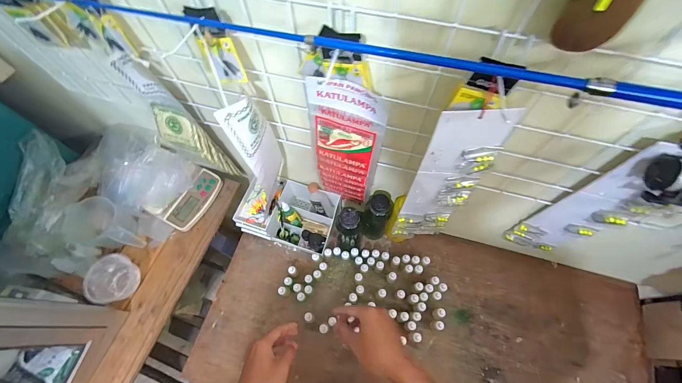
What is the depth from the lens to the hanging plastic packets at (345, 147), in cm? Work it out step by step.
Opposite edges: (342, 79), (359, 202)
Real span across the view ≈ 22.2 cm
Span in the image = √((359 - 342)² + (202 - 79)²) = 124 px
Focal length ≈ 300 px
Distance = focal length × real span / span in the image = 300 × 22.2 / 124 = 53.7 cm
